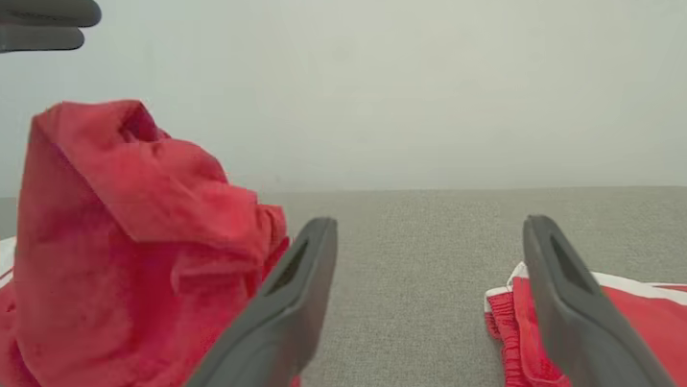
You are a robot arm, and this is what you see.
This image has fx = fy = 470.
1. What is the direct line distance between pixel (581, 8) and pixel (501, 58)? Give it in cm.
10.8 cm
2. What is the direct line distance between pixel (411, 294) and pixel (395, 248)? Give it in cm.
5.9 cm
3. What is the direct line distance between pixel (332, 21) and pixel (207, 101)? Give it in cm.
19.8 cm
